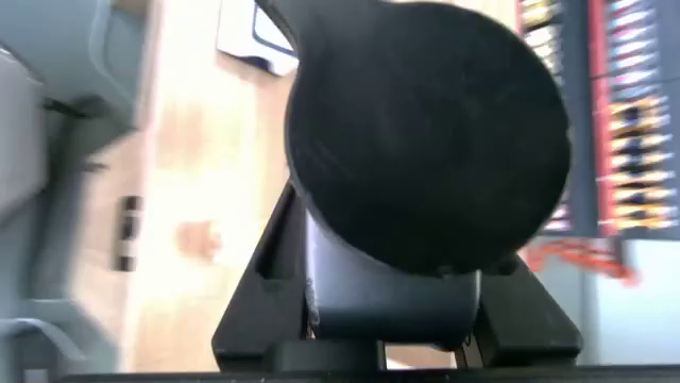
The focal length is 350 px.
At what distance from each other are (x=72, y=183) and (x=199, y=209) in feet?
2.286

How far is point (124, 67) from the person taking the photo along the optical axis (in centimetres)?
103.6

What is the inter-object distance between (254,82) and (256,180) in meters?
0.152

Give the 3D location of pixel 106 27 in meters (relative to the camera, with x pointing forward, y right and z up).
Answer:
(1.012, -0.685, 0.482)

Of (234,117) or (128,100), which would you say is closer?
(234,117)

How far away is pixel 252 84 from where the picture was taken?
53.5 cm

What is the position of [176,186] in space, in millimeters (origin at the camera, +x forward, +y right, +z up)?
(451, -212, 6)

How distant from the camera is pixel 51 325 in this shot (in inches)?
36.46

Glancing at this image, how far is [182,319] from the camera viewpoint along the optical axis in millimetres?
448

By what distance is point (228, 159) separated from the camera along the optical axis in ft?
1.644

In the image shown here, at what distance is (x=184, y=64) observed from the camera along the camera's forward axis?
464 millimetres

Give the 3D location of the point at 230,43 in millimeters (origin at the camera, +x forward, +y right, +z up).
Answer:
(476, -151, 203)

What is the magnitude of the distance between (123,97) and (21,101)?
0.328 metres

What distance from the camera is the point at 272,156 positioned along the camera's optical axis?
0.553 metres

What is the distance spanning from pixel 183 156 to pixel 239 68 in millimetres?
163

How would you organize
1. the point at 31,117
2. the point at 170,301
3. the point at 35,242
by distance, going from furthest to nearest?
the point at 35,242
the point at 31,117
the point at 170,301

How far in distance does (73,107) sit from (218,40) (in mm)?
709

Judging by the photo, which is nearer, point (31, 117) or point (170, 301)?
point (170, 301)

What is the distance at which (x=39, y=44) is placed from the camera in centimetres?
90.2

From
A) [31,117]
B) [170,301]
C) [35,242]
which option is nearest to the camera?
[170,301]

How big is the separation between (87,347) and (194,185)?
85.5cm

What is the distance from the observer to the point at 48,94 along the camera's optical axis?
905mm
